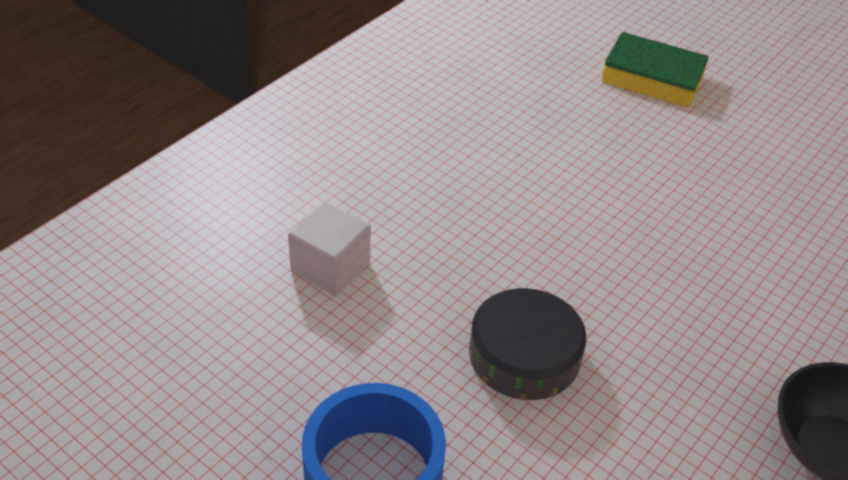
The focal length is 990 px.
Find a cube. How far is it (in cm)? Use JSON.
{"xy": [330, 248], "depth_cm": 75.6}
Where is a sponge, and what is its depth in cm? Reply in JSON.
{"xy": [654, 69], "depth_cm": 97.1}
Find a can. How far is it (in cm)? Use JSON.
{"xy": [527, 343], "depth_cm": 71.5}
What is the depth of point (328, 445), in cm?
67.7
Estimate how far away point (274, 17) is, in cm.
231.2
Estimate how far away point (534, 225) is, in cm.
85.0
